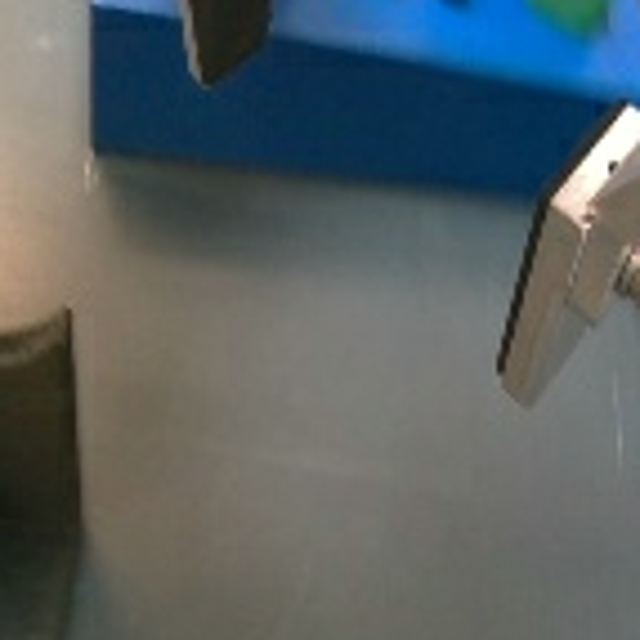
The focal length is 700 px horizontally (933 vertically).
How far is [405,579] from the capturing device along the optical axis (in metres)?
0.214

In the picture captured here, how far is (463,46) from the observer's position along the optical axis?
0.850 feet

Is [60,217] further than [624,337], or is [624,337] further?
[624,337]

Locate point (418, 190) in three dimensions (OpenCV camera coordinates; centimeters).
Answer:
(4.1, -4.1, 29.3)

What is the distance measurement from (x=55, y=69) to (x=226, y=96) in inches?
2.95

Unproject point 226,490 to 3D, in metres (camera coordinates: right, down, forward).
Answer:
(-0.028, 0.039, 0.213)

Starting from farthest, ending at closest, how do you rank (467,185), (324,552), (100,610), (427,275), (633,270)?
(467,185)
(427,275)
(324,552)
(100,610)
(633,270)

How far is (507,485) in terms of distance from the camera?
0.778 feet

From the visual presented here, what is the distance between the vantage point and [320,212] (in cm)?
27.4

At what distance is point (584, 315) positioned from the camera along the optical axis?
0.379 ft

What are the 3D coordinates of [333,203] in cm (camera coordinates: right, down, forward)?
(0.5, -3.5, 27.8)

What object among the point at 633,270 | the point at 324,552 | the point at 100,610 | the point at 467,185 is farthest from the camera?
the point at 467,185

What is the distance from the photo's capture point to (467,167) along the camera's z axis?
28.7 cm

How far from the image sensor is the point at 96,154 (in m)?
0.261

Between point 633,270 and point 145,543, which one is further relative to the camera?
point 145,543

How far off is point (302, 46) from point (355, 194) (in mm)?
56

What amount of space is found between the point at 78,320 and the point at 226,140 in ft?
0.250

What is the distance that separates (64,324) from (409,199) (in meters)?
0.178

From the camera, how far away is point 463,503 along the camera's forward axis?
230mm

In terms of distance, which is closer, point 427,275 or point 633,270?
point 633,270

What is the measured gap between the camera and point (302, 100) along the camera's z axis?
25.7cm

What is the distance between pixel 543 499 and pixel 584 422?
0.033 metres

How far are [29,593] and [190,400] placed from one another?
0.065 m
